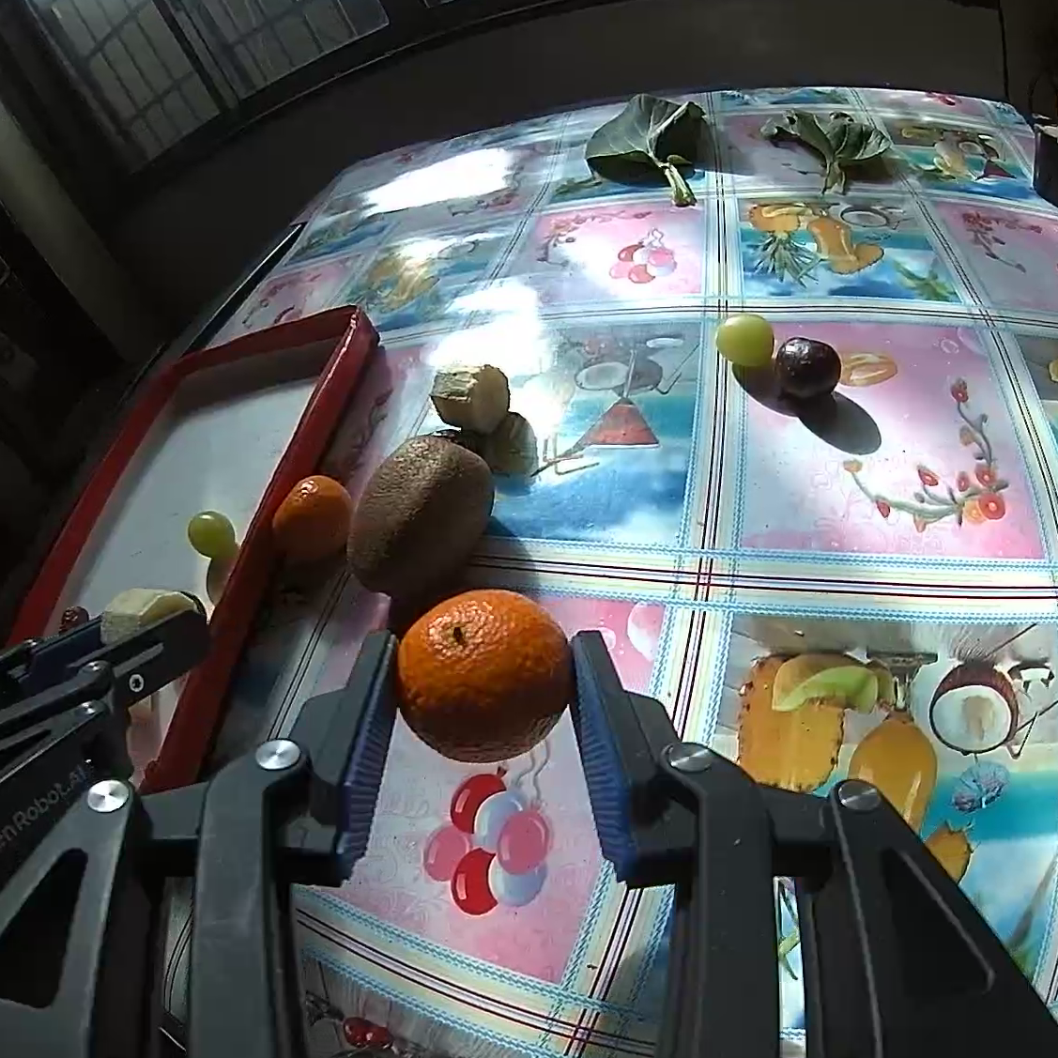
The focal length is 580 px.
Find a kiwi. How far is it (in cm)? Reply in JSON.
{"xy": [421, 514], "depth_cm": 19.6}
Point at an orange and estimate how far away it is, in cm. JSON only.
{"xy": [483, 667], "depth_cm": 10.2}
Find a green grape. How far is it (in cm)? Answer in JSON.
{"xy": [744, 336], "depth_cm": 21.2}
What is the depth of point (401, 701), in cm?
10.5
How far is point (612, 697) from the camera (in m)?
0.09
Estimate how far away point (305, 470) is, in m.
0.27
